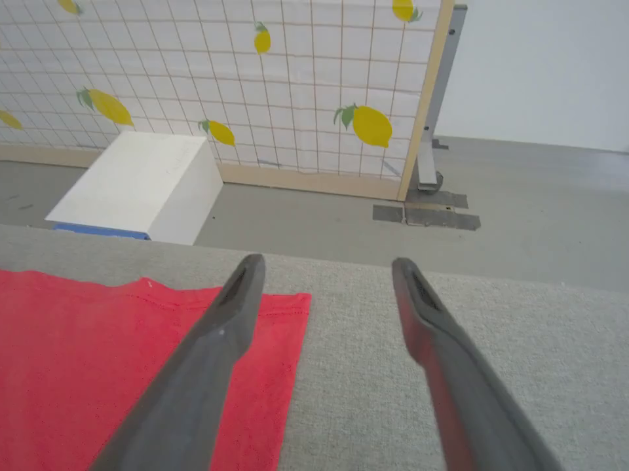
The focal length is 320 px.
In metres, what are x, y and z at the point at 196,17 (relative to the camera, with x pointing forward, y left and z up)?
(0.552, 0.202, 0.377)

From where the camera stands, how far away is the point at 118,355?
22.1cm

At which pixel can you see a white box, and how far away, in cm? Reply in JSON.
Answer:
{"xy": [140, 186], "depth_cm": 65.9}

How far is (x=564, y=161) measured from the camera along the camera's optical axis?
2.693ft

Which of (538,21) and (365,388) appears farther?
(538,21)

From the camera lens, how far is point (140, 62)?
2.089ft

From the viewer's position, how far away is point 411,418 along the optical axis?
0.192 metres

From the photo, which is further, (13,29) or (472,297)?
(13,29)

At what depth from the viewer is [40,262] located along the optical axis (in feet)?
0.931

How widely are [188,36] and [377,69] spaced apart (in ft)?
1.132

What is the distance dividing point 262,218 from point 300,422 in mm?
637

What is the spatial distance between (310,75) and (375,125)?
0.520 feet

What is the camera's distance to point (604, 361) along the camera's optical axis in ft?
0.704

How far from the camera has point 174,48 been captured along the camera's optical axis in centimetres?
60.0

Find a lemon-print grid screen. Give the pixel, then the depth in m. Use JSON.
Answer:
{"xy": [225, 79], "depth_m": 0.631}

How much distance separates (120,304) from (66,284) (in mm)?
57

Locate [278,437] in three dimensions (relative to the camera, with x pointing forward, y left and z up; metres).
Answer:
(0.183, 0.020, -0.115)

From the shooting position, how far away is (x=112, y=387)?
0.206 meters

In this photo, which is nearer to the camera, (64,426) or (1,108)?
(64,426)
